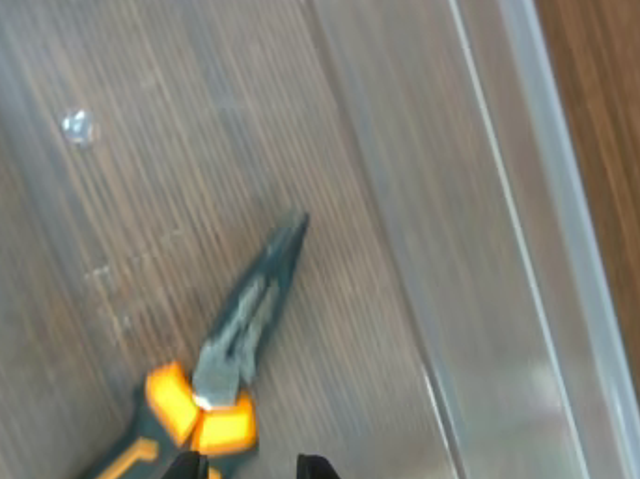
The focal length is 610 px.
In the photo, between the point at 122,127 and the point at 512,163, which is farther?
the point at 512,163

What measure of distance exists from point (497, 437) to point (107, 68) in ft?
0.601

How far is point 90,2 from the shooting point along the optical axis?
0.596 feet

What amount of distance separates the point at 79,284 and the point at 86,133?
4.9cm

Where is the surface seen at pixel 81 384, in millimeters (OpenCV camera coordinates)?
(-81, 49, 195)

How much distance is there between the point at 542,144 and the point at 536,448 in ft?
0.354

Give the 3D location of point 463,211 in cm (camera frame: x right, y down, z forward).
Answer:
(4.7, -0.9, 20.9)

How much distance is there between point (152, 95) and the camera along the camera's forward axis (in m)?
0.188

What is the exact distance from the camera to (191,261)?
0.196 metres

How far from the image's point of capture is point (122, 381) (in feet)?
0.646

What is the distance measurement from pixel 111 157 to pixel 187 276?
46 millimetres

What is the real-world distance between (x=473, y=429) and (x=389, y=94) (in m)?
0.120

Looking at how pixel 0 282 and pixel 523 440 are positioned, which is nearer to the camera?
pixel 0 282

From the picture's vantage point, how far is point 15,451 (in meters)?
0.194

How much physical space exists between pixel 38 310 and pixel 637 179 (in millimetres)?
206

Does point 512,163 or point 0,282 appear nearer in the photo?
point 0,282

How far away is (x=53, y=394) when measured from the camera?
0.194 m

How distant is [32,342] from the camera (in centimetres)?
19.1

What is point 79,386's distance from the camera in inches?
7.67

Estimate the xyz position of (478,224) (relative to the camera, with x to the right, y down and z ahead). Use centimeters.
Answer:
(5.2, -0.5, 21.0)

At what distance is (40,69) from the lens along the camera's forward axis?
181 mm
